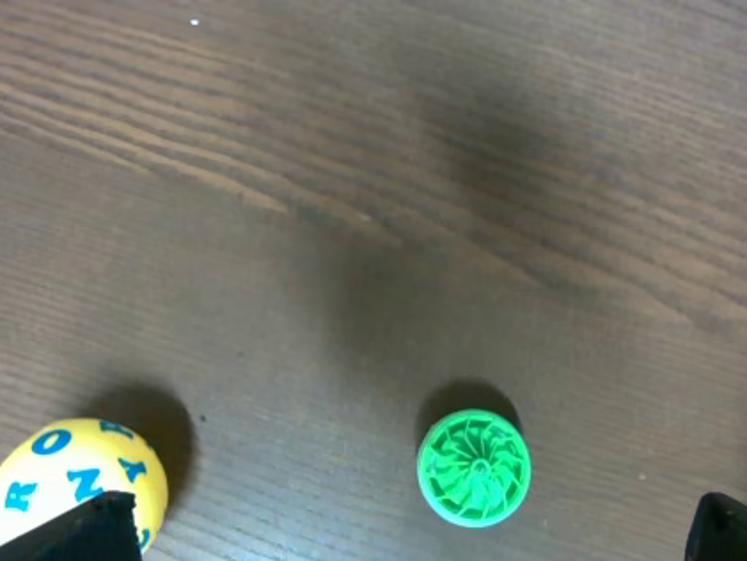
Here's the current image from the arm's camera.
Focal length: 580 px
If this photo were flipped vertically, top to bottom, would the green disc be on the right or left side of the yellow ball?
1: right
2: left
Answer: 1
In a mirror-image copy of this picture, where would the yellow ball be relative to the green disc: left or right?
1: right
2: left
Answer: 1
